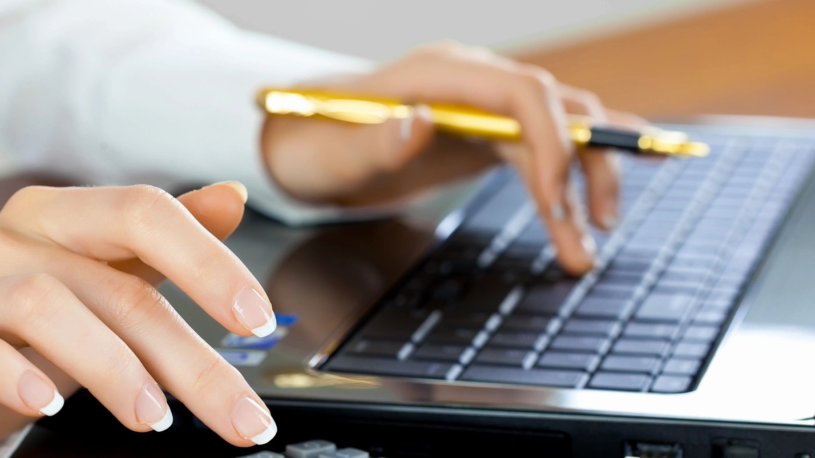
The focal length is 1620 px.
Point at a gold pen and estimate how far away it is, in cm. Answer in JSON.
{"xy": [469, 123], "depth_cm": 51.1}
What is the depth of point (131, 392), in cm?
30.6
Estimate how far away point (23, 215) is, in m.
0.332
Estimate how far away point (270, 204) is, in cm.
52.8
